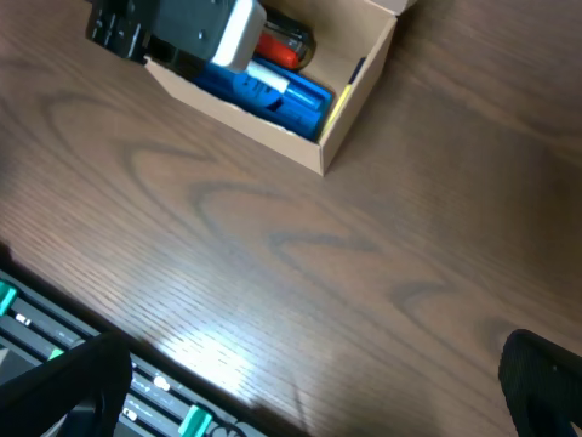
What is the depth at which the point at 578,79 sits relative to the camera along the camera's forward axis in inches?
16.01

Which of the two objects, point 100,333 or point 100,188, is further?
point 100,188

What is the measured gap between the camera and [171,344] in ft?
1.344

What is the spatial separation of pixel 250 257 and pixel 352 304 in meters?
0.115

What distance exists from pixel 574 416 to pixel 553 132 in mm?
427

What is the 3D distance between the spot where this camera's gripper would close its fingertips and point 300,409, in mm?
333

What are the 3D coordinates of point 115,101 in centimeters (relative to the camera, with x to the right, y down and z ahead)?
(-19.6, -13.1, 45.0)

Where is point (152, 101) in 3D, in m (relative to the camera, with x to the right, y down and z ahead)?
(-0.154, -0.131, 0.446)

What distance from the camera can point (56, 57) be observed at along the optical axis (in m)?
0.464

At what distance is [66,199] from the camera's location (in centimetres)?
44.0

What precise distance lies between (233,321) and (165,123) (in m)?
0.227

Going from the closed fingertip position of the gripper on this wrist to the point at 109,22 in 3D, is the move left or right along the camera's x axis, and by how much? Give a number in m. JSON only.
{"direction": "left", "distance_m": 0.123}

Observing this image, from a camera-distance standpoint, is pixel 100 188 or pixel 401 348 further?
pixel 100 188

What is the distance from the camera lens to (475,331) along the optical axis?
1.257 feet

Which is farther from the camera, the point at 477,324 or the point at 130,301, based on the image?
the point at 130,301

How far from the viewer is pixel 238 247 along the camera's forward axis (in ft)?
1.366

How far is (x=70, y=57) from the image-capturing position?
0.462 metres

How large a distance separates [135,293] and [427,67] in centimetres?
39.7

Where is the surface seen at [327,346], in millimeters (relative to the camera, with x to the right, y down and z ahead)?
(38, 129, 395)

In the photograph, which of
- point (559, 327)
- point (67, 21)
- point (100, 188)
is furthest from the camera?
point (67, 21)

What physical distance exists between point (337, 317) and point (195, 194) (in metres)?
0.197

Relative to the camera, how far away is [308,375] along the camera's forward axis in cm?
39.2

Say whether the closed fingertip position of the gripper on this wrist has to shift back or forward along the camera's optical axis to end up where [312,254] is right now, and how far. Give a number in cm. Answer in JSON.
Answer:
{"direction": "forward", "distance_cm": 31.3}

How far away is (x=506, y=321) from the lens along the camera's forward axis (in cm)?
38.2

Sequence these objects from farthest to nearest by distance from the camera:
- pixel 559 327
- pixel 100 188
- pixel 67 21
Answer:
pixel 67 21, pixel 100 188, pixel 559 327

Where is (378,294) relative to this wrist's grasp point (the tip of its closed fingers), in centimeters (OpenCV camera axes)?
(8.5, 4.3, 30.2)

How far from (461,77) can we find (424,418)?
357 mm
